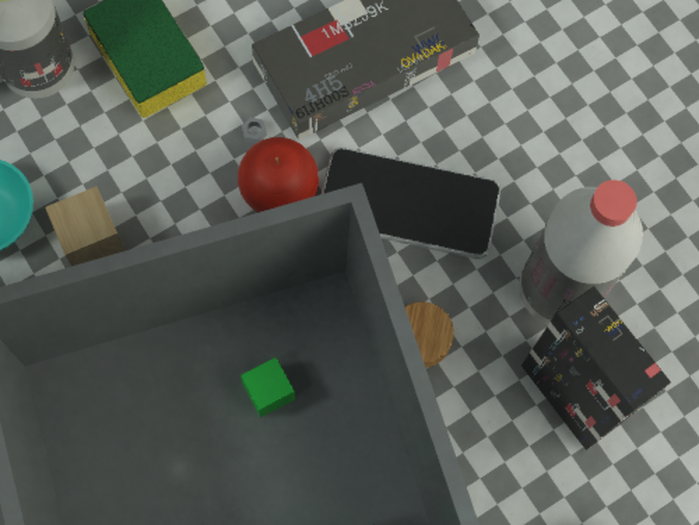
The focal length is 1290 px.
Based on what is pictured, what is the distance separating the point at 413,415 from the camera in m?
0.94

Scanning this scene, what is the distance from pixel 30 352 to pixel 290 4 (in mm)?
392

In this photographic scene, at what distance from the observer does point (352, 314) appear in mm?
1080

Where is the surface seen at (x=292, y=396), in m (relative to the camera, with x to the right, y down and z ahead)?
(-0.046, 0.108, 1.042)

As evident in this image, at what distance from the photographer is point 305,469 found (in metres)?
1.04

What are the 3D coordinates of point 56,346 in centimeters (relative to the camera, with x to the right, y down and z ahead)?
(-23.5, 6.7, 103.5)

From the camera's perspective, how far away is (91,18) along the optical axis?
3.670 feet

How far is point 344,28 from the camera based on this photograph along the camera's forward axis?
1.12 metres

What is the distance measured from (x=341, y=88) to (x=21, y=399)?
1.217ft

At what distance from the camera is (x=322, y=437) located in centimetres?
104.7

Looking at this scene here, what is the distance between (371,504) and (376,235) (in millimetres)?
238

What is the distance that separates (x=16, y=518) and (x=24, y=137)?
0.39 m

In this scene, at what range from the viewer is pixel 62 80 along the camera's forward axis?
44.40 inches

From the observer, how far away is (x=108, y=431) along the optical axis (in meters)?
1.04

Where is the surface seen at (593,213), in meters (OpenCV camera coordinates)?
(0.171, -0.034, 0.901)

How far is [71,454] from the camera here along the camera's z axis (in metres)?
1.04
